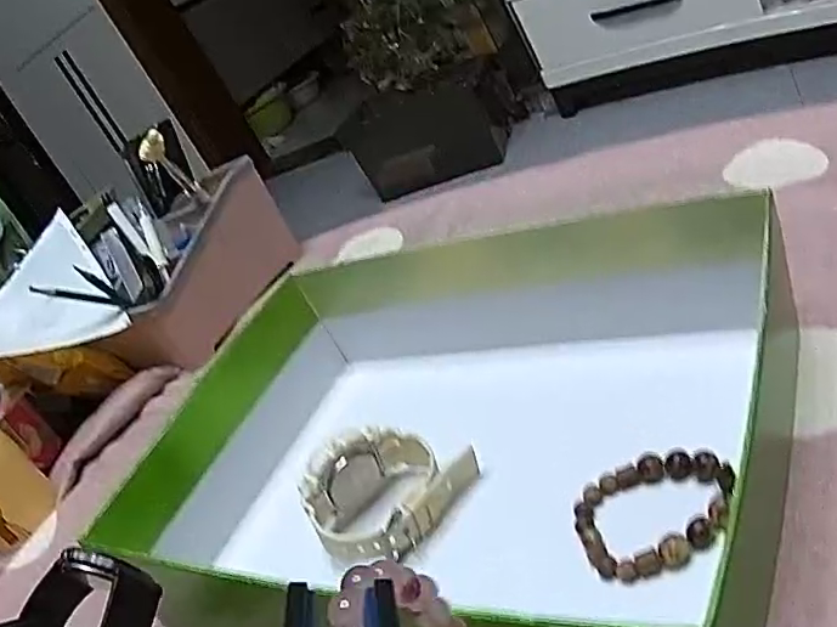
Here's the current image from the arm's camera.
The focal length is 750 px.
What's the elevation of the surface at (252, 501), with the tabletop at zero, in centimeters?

0.0 centimetres

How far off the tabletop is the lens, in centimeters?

22.7 centimetres

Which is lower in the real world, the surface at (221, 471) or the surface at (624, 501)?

the surface at (624, 501)

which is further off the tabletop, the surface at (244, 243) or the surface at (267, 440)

the surface at (244, 243)

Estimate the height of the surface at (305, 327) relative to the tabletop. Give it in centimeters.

4.2 centimetres

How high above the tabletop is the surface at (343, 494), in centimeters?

1.9 centimetres

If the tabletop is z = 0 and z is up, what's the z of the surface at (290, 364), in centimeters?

3.5 centimetres

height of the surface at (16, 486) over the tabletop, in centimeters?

3.6 centimetres

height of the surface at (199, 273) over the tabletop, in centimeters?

5.4 centimetres

